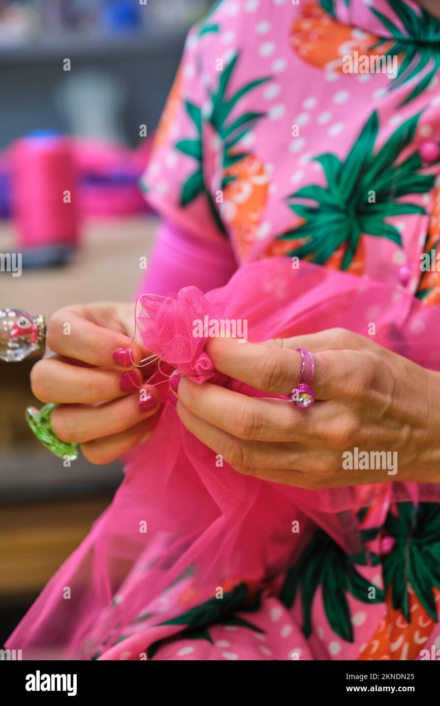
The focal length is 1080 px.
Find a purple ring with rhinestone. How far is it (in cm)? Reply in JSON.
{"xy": [305, 379], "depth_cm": 46.7}
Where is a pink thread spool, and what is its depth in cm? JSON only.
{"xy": [43, 192], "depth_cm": 110.4}
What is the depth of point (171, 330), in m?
0.47
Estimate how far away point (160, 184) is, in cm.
66.6
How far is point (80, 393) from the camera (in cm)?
51.8
